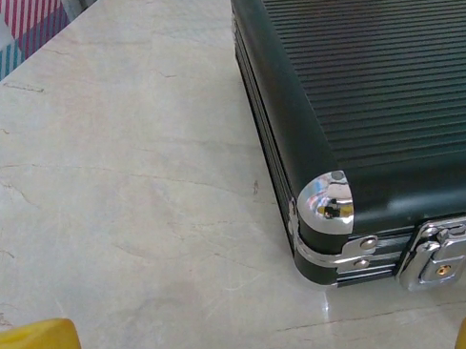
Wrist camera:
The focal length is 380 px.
<question>A tray lid slides in from the camera's right side. Which is hidden last: the chrome corner cap located at (x=324, y=202) or the silvery latch located at (x=445, y=244)?
1) the silvery latch
2) the chrome corner cap</question>
<answer>2)</answer>
<question>If the chrome corner cap located at (x=324, y=202) started tipping sideways toward the silvery latch located at (x=445, y=244), which side of the chrome corner cap located at (x=324, y=202), left or right as the camera sees it, would need a brace?
1) left
2) right</question>
<answer>2)</answer>
